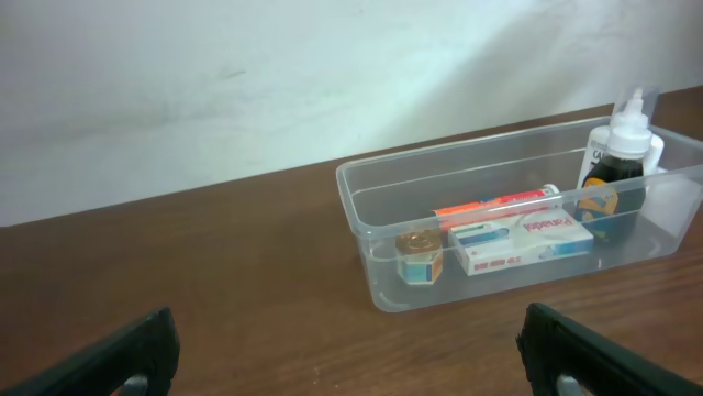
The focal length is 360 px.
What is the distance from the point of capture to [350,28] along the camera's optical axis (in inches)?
21.78

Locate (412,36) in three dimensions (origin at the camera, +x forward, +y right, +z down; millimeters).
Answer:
(577, 97, -263)

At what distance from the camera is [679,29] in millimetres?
662

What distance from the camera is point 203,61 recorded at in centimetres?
53.4

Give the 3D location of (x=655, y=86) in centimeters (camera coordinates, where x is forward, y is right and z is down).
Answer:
(70.9, 60.8, -22.6)

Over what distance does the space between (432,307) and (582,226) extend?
0.15 m

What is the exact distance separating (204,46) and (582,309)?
568 millimetres

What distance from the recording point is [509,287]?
1.062 ft

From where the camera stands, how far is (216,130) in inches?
22.96

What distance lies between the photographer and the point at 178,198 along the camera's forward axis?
1.940 feet

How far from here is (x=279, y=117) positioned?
0.59m

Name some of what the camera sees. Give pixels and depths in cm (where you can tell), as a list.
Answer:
- white wall [220,89]: 55.6 cm
- tube [495,206]

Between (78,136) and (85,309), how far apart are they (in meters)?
0.30

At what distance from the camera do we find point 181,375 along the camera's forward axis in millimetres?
294

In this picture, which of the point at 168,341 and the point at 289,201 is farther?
the point at 289,201

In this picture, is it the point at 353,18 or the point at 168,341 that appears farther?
the point at 353,18

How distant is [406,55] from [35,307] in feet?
1.98

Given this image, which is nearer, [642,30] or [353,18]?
[353,18]
